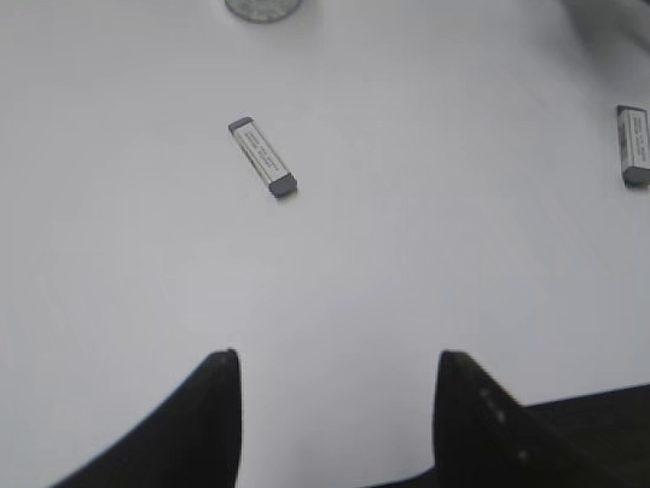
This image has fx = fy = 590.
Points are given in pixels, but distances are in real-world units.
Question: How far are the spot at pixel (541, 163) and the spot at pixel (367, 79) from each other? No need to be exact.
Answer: Approximately 13 cm.

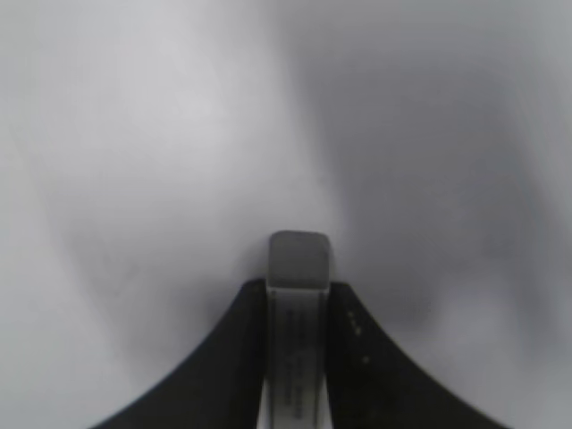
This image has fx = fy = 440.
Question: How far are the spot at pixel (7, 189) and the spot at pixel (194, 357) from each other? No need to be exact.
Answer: Approximately 7 cm.

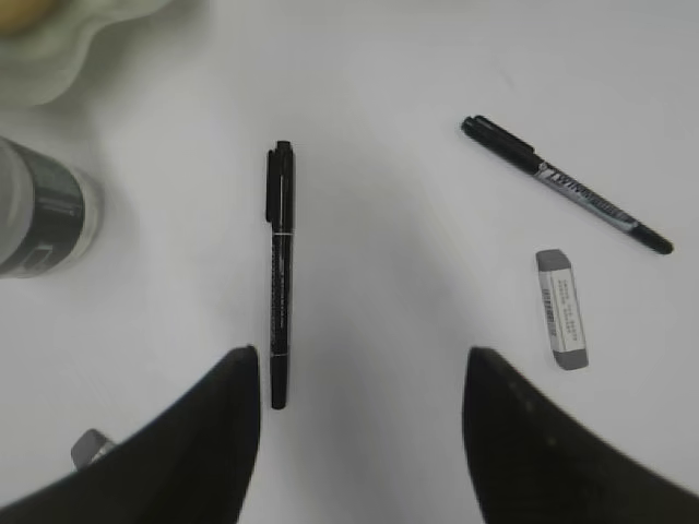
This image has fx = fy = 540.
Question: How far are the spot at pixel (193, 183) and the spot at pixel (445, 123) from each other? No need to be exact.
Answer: Approximately 14 cm.

